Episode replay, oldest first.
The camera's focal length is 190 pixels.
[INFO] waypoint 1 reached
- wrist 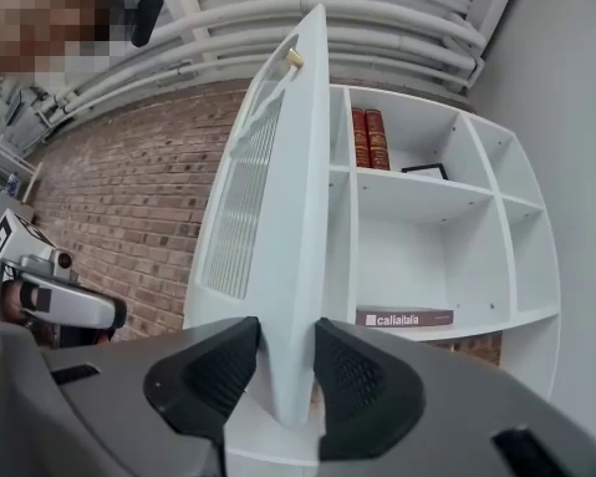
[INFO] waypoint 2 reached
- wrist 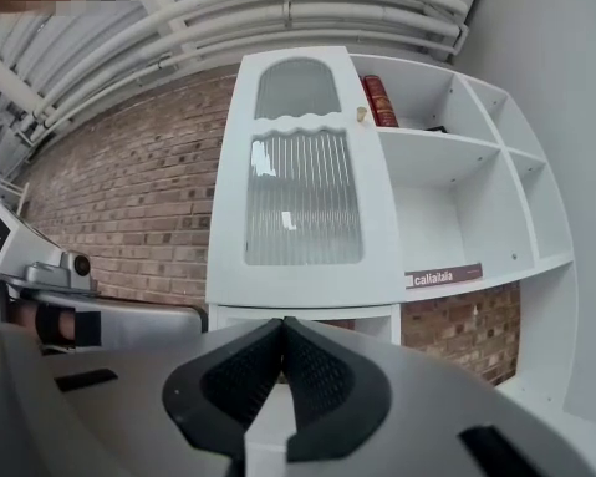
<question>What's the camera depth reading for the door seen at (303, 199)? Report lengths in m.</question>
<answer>around 0.296 m</answer>
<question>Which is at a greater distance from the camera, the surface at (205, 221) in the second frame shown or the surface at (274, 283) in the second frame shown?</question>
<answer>the surface at (205, 221) in the second frame shown</answer>
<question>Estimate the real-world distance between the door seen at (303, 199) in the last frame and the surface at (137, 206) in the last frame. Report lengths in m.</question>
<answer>around 0.815 m</answer>
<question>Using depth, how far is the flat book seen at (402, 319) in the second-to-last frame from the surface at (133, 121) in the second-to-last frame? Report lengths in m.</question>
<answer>around 1.796 m</answer>
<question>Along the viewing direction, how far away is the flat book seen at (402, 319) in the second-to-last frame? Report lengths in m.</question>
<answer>around 0.344 m</answer>
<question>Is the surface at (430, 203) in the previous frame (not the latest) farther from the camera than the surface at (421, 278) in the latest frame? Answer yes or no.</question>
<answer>yes</answer>
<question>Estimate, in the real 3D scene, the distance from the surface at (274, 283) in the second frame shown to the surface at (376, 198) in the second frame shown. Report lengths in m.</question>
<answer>around 0.202 m</answer>
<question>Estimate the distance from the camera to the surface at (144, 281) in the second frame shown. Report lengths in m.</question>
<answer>around 0.595 m</answer>
